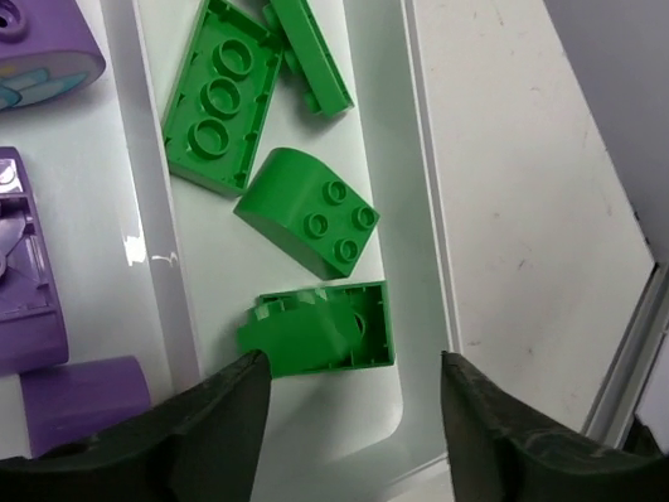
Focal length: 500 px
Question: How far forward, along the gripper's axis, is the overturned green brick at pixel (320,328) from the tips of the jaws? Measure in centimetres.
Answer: Approximately 2.0 centimetres.

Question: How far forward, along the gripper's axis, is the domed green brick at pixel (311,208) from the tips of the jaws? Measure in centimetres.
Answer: Approximately 6.5 centimetres.

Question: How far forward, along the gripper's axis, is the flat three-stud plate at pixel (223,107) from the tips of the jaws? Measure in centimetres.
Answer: Approximately 8.6 centimetres.

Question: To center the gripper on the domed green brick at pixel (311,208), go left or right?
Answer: Left.

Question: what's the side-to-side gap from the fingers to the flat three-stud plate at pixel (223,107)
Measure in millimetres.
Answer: Left by 48 millimetres.

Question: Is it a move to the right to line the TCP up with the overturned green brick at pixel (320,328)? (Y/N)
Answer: N.

